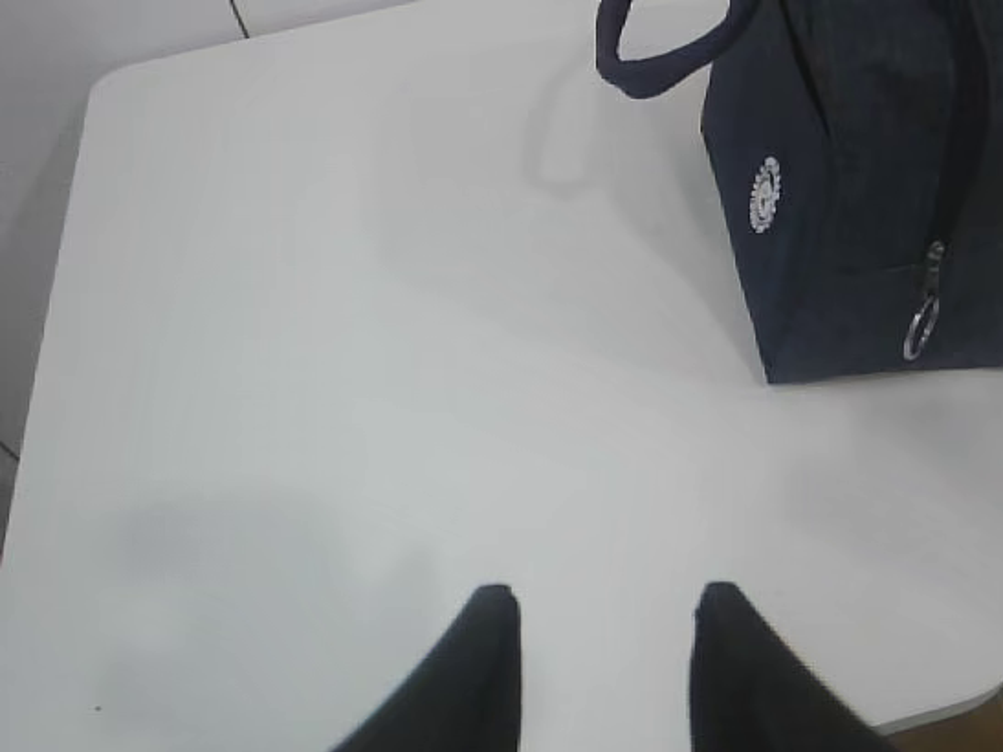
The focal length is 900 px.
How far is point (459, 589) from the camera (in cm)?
39.7
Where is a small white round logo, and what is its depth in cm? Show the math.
Location: (767, 184)
Edges: (765, 160), (765, 230)
Size in pixels = 230 − 160 = 70 px
True size ≈ 3.2 cm
Distance from the camera = focal length × true size ÷ size in pixels = 900 × 3.2 ÷ 70 = 41.1 cm
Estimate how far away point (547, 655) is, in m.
0.375
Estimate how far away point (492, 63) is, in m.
0.624
